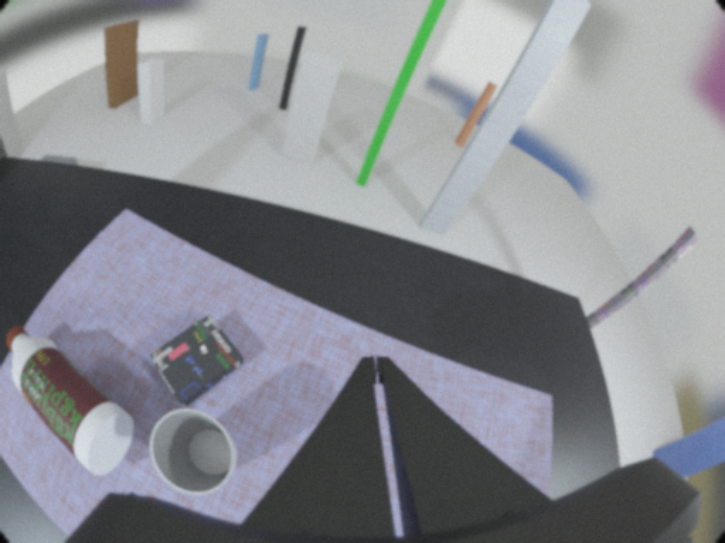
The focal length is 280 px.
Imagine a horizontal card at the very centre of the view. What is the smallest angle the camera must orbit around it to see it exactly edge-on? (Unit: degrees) around 48 deg
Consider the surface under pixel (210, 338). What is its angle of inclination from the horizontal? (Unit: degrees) around 0 deg
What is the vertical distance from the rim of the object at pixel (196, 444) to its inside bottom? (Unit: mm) around 73 mm
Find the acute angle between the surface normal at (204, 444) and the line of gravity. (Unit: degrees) around 0 deg
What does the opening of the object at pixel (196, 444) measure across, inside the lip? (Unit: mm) around 54 mm
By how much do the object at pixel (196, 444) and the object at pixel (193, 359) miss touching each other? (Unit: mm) around 22 mm
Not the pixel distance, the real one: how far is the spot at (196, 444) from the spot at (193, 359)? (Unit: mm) around 77 mm
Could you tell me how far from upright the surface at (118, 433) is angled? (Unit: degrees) around 0 deg
